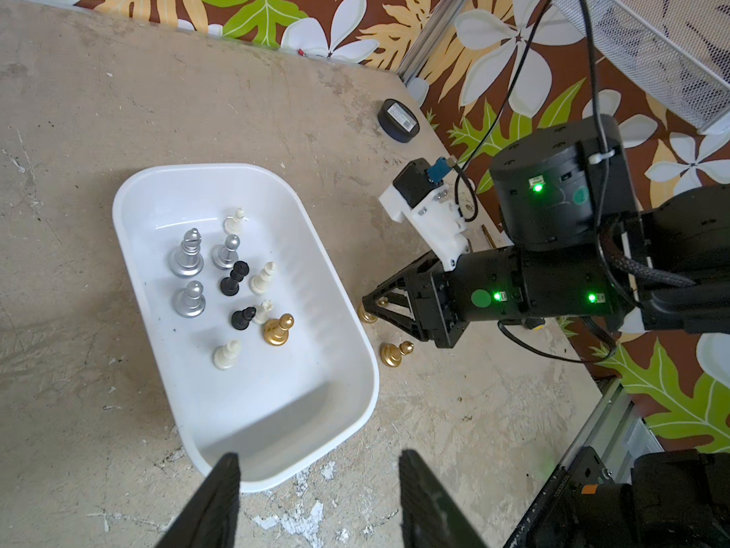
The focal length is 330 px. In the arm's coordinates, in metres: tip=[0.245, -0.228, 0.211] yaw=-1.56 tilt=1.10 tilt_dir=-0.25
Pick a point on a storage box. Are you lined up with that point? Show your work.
Storage box: pixel (263, 417)
Spot straight below the gripper: (199, 495)
Gap right in the picture ≈ 0.043 m
Gap up in the picture ≈ 0.055 m
Picture right, in the arm's axes = (cos(yaw), sin(yaw)) = (cos(-1.56), sin(-1.56)) = (0.011, -1.000)
Picture up, in the arm's axes = (-sin(yaw), cos(yaw)) = (1.000, 0.011)
Move = gap right * picture right + gap up * picture up = 0.043 * (0.011, -1.000) + 0.055 * (1.000, 0.011) = (0.055, -0.042) m
New position = tip + move = (0.245, -0.228) + (0.055, -0.042) = (0.300, -0.270) m
Distance to move = sqrt(0.055^2 + (-0.042)^2) = 0.069 m
Lined up (within 0.02 m)? 0.069 >= 0.02, so no
